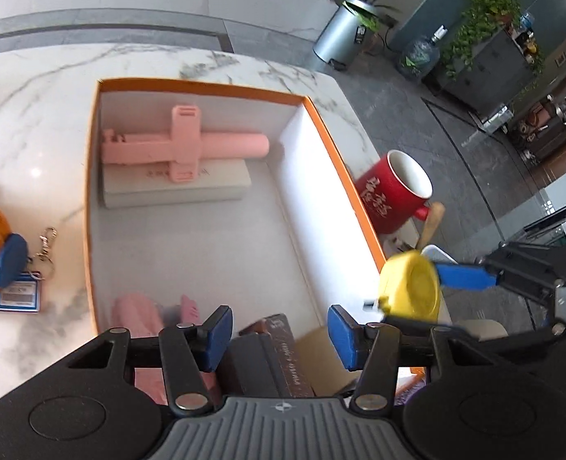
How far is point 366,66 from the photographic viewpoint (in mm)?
1871

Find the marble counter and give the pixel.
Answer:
(27, 129)

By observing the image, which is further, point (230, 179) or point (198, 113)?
point (230, 179)

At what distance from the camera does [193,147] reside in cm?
27.8

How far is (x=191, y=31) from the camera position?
3.963 feet

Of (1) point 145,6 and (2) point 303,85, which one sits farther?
(1) point 145,6

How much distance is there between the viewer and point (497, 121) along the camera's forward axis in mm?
2744

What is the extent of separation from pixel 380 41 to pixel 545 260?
2.481 meters

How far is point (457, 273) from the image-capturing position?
189 millimetres

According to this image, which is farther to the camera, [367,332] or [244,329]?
[244,329]

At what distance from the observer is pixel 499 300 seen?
4.509 ft

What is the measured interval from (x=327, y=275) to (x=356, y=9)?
5.429 ft

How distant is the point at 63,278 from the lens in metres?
0.225

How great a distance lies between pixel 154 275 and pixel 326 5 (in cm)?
185.5

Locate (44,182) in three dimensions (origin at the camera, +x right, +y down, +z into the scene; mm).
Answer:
(-254, -53, 253)

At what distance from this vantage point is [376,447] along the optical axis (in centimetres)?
4.6

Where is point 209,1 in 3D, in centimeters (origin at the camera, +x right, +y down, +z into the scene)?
(-38.6, -121.2, 125.9)

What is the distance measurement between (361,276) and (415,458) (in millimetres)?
227
